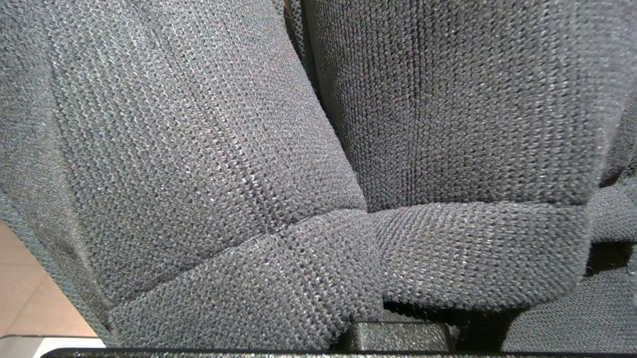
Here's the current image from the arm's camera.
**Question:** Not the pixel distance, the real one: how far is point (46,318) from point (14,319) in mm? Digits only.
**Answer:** 64

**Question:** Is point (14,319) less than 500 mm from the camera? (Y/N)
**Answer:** N

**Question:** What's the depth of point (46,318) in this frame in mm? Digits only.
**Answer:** 693

